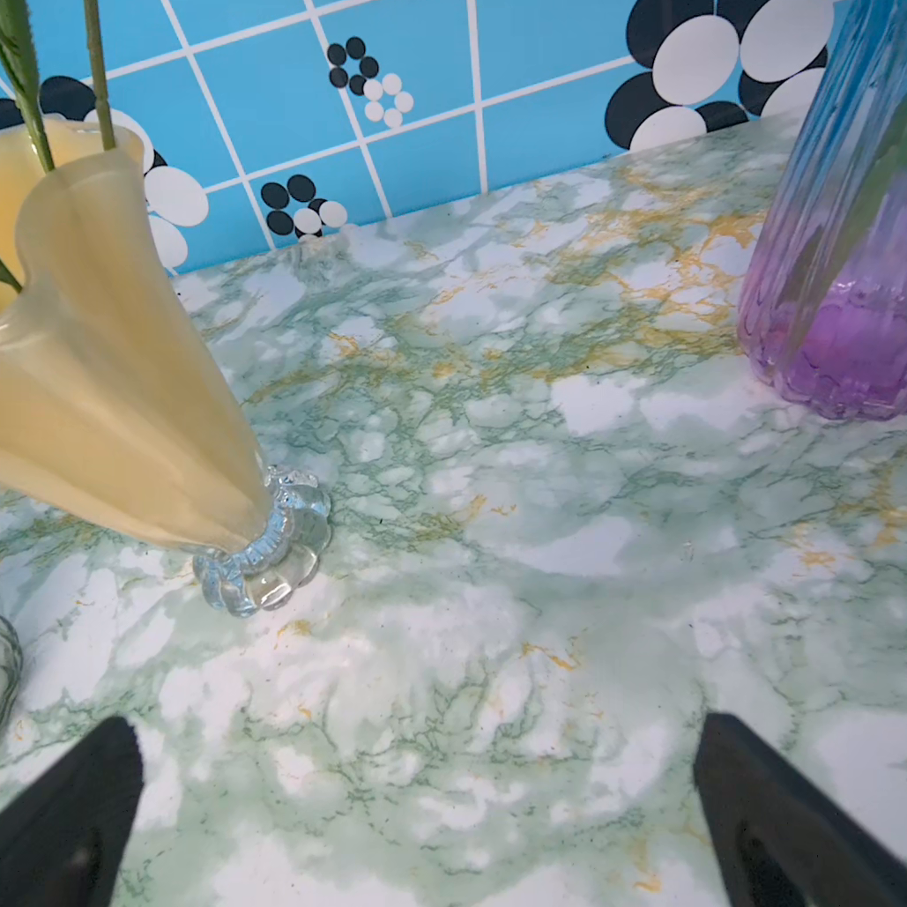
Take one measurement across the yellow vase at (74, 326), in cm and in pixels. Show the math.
Physical size ≈ 12.7 cm
Edge pixels: (21, 491), (137, 137)
Size in the image = √((137 - 21)² + (491 - 137)²) = 373 px
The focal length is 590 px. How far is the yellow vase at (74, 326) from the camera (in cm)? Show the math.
Distance from the camera = focal length × physical size / size in the image = 590 × 12.7 / 373 = 20.1 cm
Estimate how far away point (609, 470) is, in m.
0.325
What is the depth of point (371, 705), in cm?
29.2
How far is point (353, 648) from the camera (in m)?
0.311
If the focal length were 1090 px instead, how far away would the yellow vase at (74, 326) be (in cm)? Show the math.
Distance from the camera = focal length × physical size / size in the image = 1090 × 12.7 / 373 = 37.1 cm
